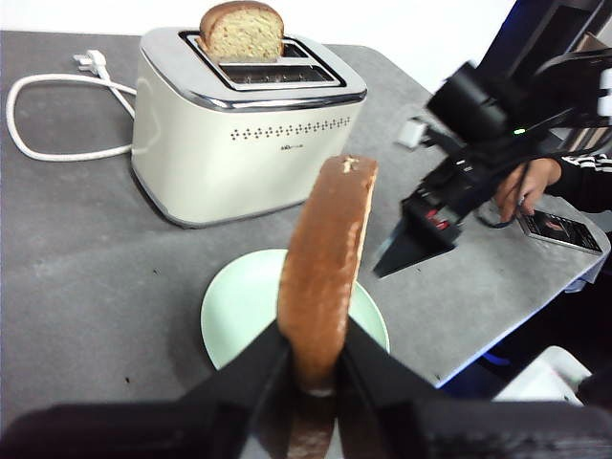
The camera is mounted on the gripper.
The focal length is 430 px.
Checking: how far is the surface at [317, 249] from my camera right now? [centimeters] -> approximately 9.8 centimetres
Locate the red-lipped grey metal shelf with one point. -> This photo doesn't show any red-lipped grey metal shelf.
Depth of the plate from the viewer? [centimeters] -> approximately 46.2 centimetres
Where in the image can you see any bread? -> [326, 268]
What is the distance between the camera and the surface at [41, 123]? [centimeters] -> approximately 56.5 centimetres
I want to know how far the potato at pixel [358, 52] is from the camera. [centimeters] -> I don't see a potato.
